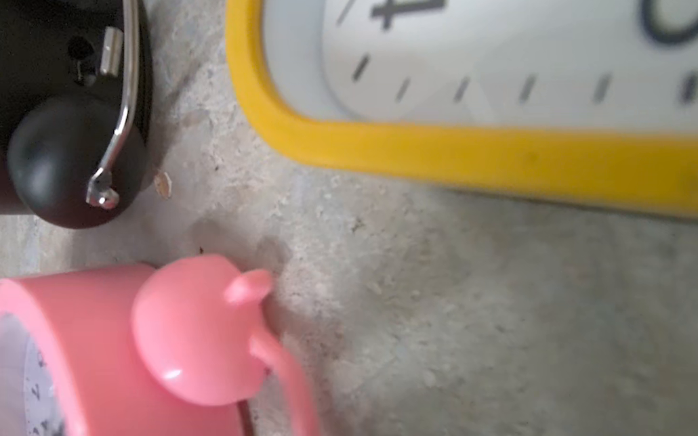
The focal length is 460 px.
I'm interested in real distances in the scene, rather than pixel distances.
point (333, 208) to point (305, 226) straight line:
0.9 cm.
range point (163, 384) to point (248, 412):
2.9 cm.
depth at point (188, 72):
13.1 cm.
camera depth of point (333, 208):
10.2 cm.
